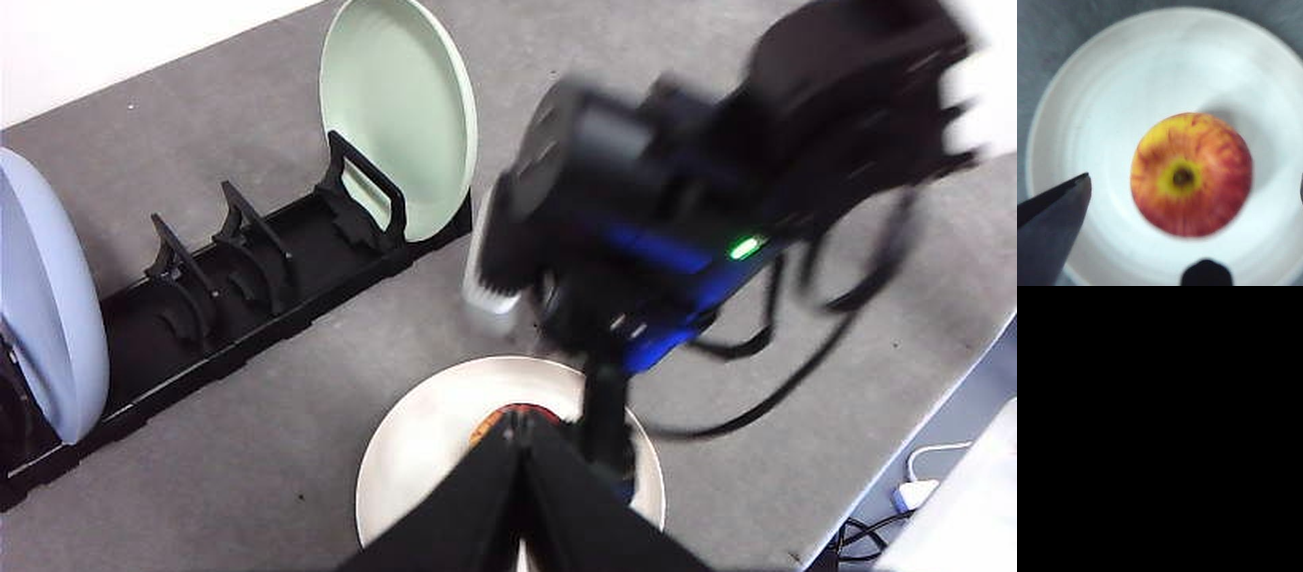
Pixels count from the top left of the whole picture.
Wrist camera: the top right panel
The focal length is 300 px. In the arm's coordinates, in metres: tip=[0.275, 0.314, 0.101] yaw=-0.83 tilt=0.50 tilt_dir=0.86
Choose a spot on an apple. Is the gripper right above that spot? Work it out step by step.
Apple: at (1190, 174)
Where the gripper would land: (1204, 179)
Error right in the image ≈ -0.007 m
Error up in the image ≈ 0.003 m
Image right, in the arm's axes = (cos(yaw), sin(yaw)) = (cos(-0.83), sin(-0.83)) = (0.675, -0.738)
Image up, in the arm's axes = (-sin(yaw), cos(yaw)) = (0.738, 0.675)
Move = error right * image right + error up * image up = -0.007 * (0.675, -0.738) + 0.003 * (0.738, 0.675) = (-0.003, 0.007) m
Target = tip + move = (0.275, 0.314) + (-0.003, 0.007) = (0.272, 0.321) m
Length of the move = sqrt((-0.003)^2 + 0.007^2) = 0.008 m
Lined up (within 0.02 m)? 0.008 < 0.02, so yes
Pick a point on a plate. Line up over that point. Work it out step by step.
Plate: at (1185, 63)
Where the gripper would land: (1204, 179)
Error right in the image ≈ -0.019 m
Error up in the image ≈ 0.080 m
Image right, in the arm's axes = (cos(yaw), sin(yaw)) = (cos(-0.83), sin(-0.83)) = (0.675, -0.738)
Image up, in the arm's axes = (-sin(yaw), cos(yaw)) = (0.738, 0.675)
Move = error right * image right + error up * image up = -0.019 * (0.675, -0.738) + 0.080 * (0.738, 0.675) = (0.046, 0.068) m
Target = tip + move = (0.275, 0.314) + (0.046, 0.068) = (0.321, 0.382) m
Length of the move = sqrt(0.046^2 + 0.068^2) = 0.082 m
Already lined up (within 0.02 m)? 0.082 >= 0.02, so no
